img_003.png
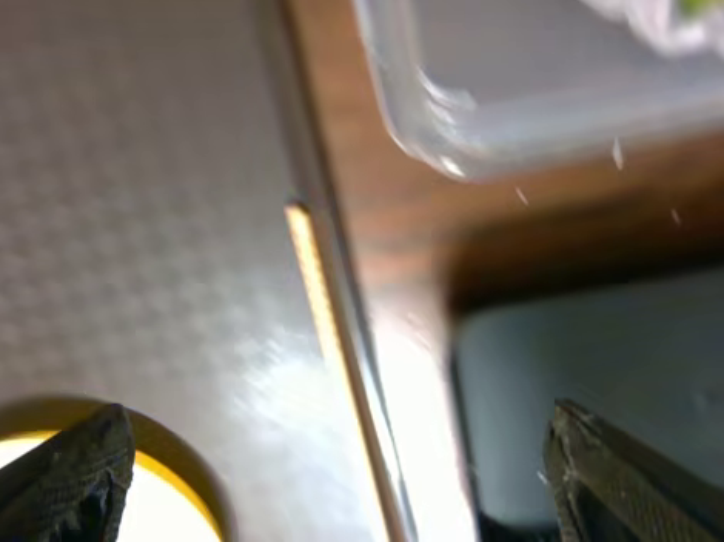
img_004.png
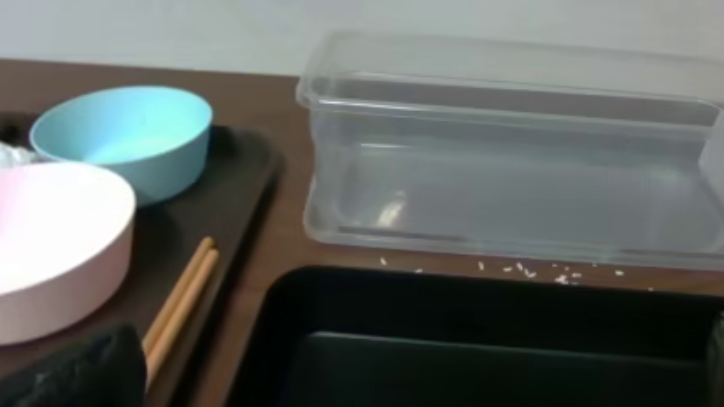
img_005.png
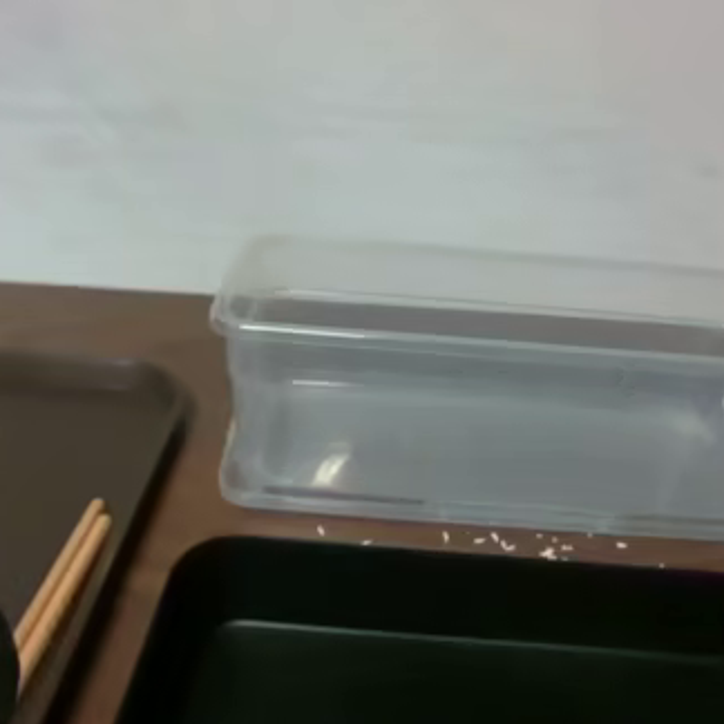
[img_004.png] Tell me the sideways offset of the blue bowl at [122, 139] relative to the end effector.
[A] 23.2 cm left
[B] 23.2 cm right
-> A
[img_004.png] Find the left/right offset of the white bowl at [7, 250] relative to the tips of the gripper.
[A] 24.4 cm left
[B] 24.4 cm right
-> A
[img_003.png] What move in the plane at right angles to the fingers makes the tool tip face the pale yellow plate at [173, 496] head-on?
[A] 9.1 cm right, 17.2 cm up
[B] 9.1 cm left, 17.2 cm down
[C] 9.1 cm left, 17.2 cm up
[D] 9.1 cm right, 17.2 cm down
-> B
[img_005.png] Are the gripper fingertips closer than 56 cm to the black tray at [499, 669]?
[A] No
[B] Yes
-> B
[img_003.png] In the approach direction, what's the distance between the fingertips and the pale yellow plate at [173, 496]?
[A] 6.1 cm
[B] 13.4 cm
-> B
